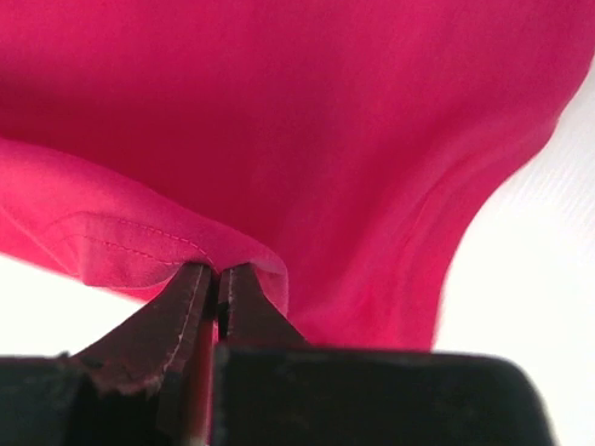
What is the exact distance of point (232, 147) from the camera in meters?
0.24

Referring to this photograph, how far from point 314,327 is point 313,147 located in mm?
95

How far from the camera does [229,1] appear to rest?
0.22m

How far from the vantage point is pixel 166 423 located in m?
0.06

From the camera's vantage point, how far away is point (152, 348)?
0.259ft

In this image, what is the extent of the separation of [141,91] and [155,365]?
189 millimetres

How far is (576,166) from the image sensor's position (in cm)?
24.8

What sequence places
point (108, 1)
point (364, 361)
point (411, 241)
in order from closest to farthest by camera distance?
point (364, 361)
point (108, 1)
point (411, 241)

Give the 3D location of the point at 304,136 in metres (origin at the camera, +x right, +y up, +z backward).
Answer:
(0.003, 0.040, -0.241)

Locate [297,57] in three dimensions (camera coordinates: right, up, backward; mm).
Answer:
(-1, 73, -228)

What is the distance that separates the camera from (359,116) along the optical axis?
23.7 centimetres

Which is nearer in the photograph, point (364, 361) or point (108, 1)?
point (364, 361)

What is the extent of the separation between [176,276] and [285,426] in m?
0.09

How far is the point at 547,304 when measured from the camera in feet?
0.92

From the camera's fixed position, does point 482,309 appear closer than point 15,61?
No

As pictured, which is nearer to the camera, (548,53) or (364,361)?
(364,361)

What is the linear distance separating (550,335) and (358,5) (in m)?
0.19

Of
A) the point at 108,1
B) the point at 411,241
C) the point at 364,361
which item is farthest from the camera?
the point at 411,241

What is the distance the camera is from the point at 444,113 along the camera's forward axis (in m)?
0.23

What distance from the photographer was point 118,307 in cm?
29.1

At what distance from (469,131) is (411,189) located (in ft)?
0.12

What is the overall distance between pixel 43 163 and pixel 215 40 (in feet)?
0.31

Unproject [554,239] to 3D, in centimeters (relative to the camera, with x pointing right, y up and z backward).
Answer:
(12.1, -0.7, -26.4)
